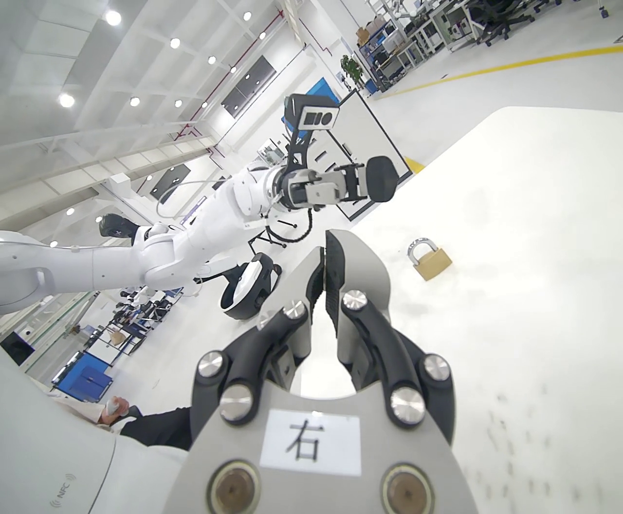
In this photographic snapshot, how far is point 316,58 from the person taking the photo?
17.176 ft

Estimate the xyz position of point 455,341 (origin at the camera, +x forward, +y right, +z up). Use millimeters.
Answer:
(241, 147, -106)

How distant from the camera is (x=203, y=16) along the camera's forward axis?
3.678 metres

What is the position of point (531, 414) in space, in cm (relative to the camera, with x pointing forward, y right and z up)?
(16.0, 16.2, -13.2)

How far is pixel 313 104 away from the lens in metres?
0.282

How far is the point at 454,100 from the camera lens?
2.624 metres

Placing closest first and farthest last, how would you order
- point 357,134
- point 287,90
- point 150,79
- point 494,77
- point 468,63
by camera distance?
point 357,134 < point 494,77 < point 468,63 < point 150,79 < point 287,90

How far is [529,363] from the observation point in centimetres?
18.3

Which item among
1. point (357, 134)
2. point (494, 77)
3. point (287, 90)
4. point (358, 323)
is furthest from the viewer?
point (287, 90)

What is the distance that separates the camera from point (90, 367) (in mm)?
3754

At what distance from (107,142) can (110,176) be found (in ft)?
2.159

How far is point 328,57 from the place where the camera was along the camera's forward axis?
5.215m

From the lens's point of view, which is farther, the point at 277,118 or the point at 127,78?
the point at 277,118

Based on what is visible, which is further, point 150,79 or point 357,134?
point 150,79

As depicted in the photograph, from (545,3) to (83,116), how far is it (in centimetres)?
675.6

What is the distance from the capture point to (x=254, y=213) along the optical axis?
0.402 m

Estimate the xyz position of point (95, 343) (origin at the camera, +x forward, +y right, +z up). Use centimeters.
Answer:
(407.0, -423.2, -196.9)

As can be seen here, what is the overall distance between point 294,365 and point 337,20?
242.52 inches

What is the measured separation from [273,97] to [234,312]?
517.2 cm

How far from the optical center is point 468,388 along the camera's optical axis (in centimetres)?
20.3

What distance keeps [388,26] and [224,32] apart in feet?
10.706

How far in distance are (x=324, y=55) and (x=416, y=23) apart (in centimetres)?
198.2

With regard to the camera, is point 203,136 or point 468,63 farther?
point 203,136
